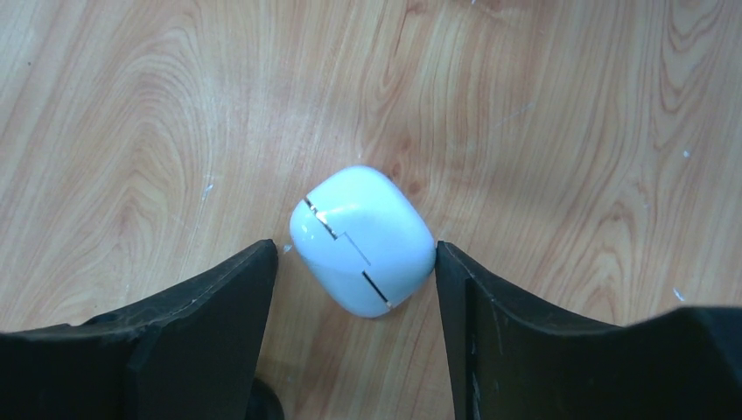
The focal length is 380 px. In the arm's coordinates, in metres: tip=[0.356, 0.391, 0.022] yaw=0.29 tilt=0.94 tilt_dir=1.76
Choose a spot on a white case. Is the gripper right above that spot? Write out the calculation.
White case: at (363, 241)
Where the gripper would land: (352, 253)
Error right in the picture ≈ 0.002 m
Error up in the picture ≈ 0.006 m
Picture right, in the arm's axes = (cos(yaw), sin(yaw)) = (cos(0.29), sin(0.29)) = (0.958, 0.286)
Picture up, in the arm's axes = (-sin(yaw), cos(yaw)) = (-0.286, 0.958)
Move = error right × picture right + error up × picture up = 0.002 × (0.958, 0.286) + 0.006 × (-0.286, 0.958) = (0.000, 0.006) m
Goal = tip + move = (0.356, 0.391) + (0.000, 0.006) = (0.356, 0.397) m
Length of the move = √(0.000² + 0.006²) = 0.006 m
Lined up (within 0.02 m)? 0.006 < 0.02, so yes
